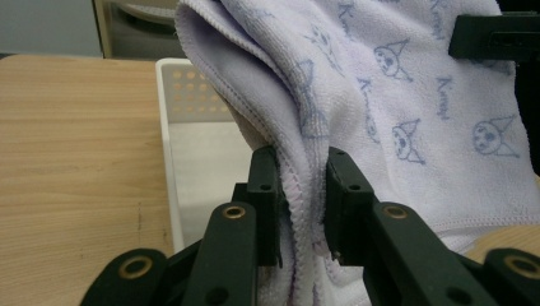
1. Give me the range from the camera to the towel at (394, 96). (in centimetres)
16.5
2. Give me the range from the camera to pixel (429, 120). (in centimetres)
17.1
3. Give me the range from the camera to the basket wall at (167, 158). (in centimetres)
20.5
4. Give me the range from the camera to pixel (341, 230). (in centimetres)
7.9
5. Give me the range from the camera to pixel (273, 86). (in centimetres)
9.5
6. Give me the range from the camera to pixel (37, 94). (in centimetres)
32.5
